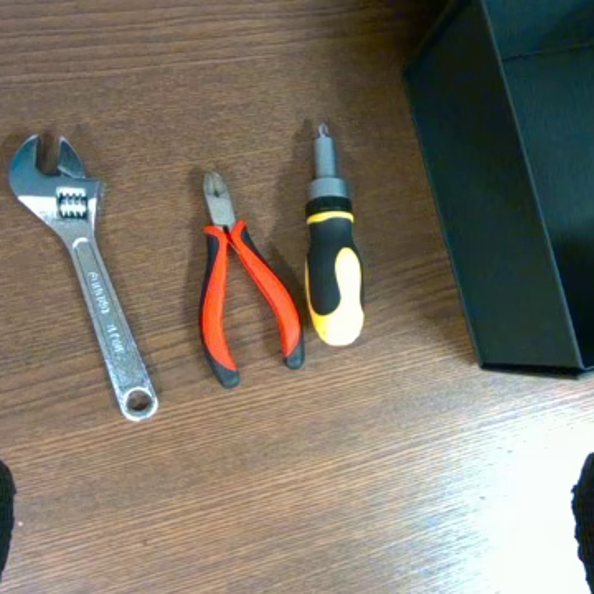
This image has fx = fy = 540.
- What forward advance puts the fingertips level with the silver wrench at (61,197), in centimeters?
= 18.5
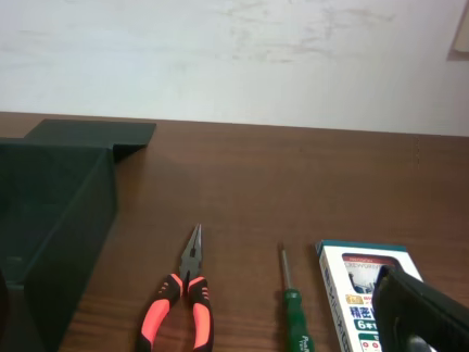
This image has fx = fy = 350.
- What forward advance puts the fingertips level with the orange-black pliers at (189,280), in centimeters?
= 15.8
